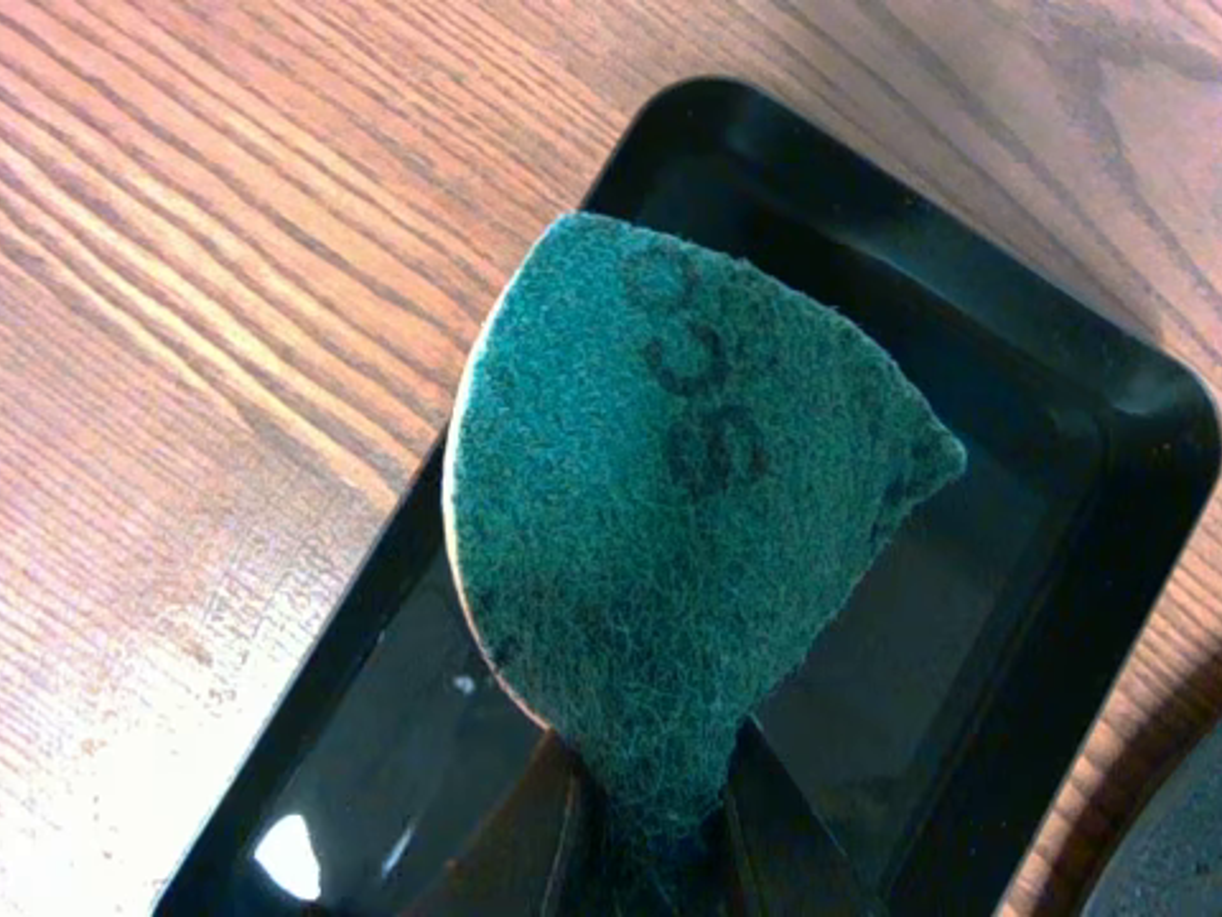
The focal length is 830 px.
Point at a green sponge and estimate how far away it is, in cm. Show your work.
Location: (701, 444)
Opposite edges: (507, 685), (796, 294)
Size in the image = √((796 - 507)² + (685 - 294)²) = 486 px
Real size ≈ 5.1 cm
Depth = focal length · real size / size in the image = 830 · 5.1 / 486 = 8.7 cm
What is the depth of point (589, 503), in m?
0.081
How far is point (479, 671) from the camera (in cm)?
23.8
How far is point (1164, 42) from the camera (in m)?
0.275
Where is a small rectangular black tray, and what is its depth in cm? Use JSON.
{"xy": [927, 722], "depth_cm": 25.4}
